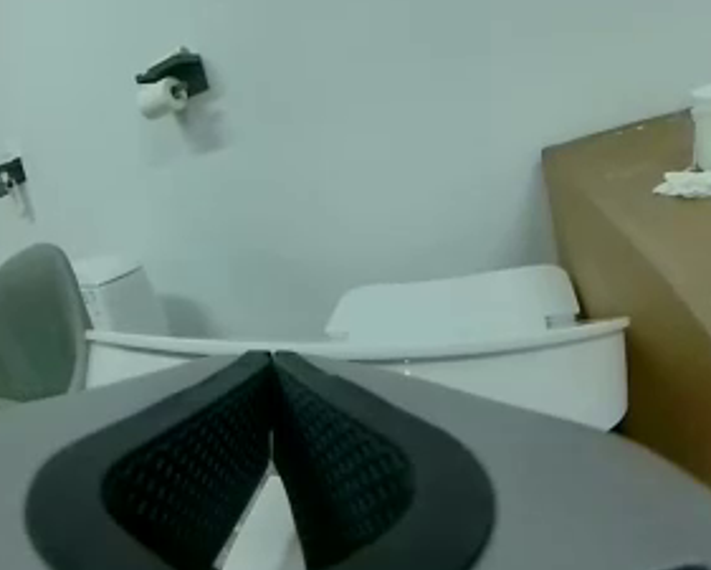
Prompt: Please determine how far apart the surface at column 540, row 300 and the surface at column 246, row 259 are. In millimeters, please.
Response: Estimated: 760 millimeters.

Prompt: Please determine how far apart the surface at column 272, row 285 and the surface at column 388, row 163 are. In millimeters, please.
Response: Estimated: 483 millimeters.

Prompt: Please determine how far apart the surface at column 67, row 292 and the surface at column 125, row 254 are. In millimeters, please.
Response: Estimated: 846 millimeters.

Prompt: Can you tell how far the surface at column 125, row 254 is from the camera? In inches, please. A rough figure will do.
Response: 48 inches, roughly.

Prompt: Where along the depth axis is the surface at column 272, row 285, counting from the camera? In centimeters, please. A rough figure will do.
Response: It's about 108 centimeters away.

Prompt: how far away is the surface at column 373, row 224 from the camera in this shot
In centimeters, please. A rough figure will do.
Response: Estimated at 91 centimeters.

